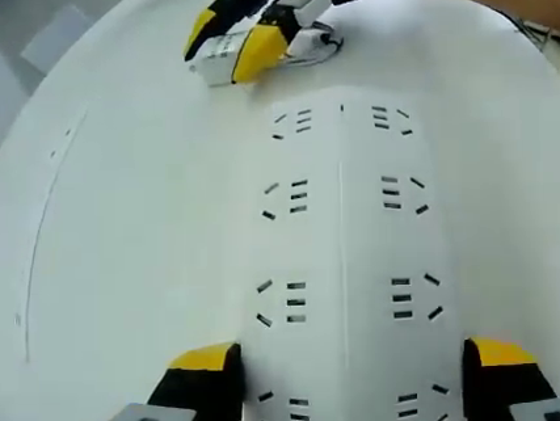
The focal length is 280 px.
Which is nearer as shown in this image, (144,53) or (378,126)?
(378,126)

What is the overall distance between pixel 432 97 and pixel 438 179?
0.07m

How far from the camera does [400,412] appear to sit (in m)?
0.07

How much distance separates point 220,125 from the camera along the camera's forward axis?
0.652 feet

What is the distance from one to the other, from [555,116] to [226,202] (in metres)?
0.28

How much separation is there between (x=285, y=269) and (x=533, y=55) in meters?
0.35

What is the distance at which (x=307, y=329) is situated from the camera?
96mm

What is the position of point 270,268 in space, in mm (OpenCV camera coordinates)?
(-4, 23, 113)

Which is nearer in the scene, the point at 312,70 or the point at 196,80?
the point at 312,70

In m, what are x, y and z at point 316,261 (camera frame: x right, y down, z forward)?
(0.014, 0.020, 0.107)

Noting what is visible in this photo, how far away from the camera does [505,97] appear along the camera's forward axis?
0.518 feet

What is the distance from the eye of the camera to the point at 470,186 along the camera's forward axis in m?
0.13

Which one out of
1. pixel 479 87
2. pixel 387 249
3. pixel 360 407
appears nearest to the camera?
pixel 360 407

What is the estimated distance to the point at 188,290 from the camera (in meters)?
0.15

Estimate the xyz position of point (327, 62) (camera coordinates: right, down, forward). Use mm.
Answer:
(34, -126, 210)

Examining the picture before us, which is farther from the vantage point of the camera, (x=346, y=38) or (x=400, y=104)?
(x=346, y=38)

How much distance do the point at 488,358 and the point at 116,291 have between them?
204 millimetres

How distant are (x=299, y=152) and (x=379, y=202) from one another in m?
0.05

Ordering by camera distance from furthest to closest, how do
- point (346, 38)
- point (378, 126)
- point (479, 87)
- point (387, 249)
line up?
point (346, 38)
point (479, 87)
point (378, 126)
point (387, 249)

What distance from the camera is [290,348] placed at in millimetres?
95

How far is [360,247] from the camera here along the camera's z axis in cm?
10.5

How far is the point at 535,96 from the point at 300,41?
22.3 cm

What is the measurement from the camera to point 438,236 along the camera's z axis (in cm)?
10.5
